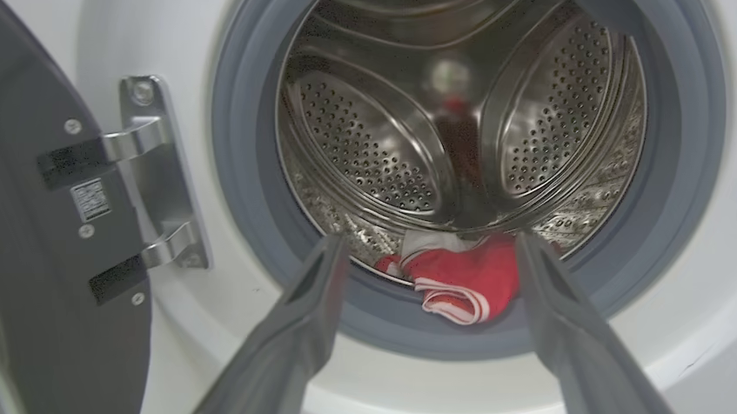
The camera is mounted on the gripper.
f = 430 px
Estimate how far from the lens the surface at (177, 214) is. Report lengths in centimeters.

The camera is 33.1 cm from the surface at (177, 214).

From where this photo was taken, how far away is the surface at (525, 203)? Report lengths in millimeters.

Estimated at 700 mm.

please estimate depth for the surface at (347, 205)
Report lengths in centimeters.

74.1 cm.

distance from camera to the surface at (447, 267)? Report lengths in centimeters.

Estimated at 43.1 cm.

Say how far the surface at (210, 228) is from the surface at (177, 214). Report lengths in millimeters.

~23 mm

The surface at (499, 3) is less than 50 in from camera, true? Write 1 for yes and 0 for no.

1

